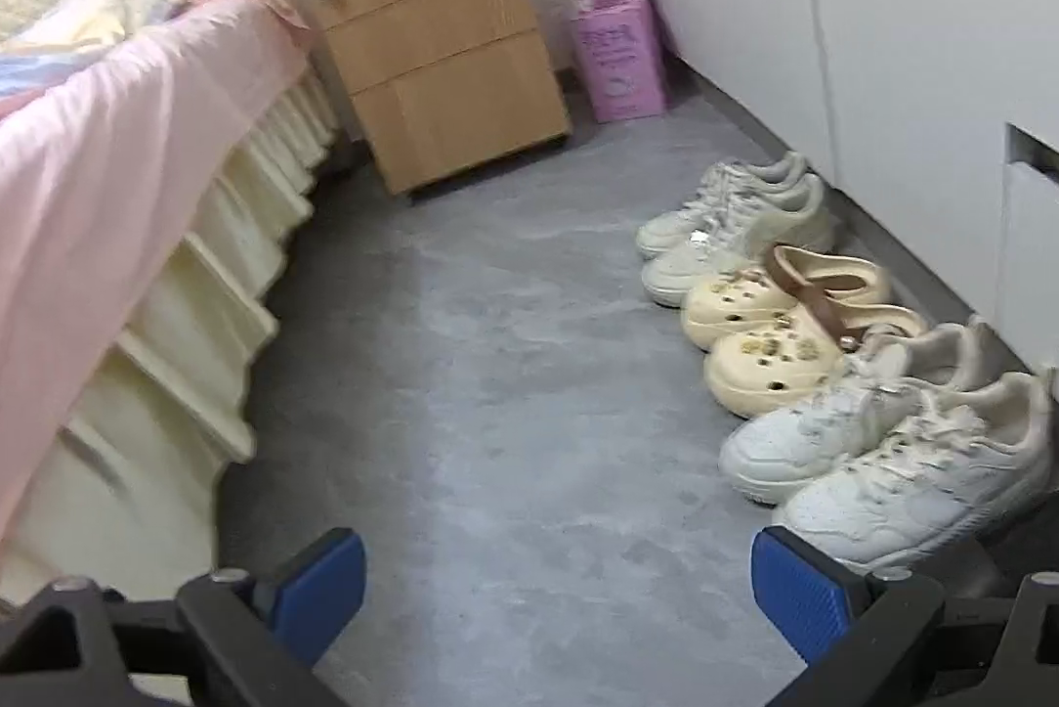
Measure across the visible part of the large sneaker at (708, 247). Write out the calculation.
Physical size ~ 26.2 cm
Endpoints: (642, 273), (825, 202)
Size in pixels = sqrt((825 - 642)**2 + (273 - 202)**2) = 196 px
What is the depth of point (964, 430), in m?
0.505
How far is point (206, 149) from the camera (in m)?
0.886
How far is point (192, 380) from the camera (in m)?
0.736
